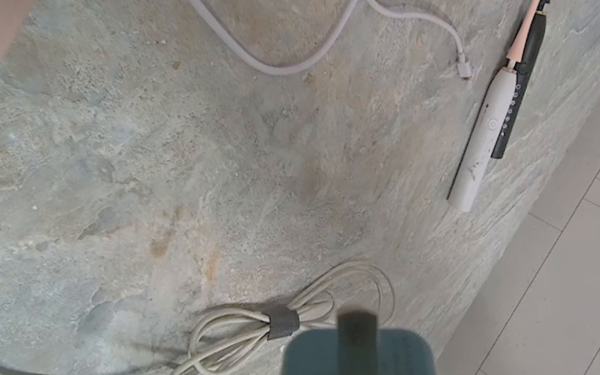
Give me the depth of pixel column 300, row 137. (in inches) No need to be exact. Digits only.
12
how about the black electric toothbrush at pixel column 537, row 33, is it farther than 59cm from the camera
No
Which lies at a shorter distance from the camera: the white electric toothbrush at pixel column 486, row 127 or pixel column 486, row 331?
white electric toothbrush at pixel column 486, row 127
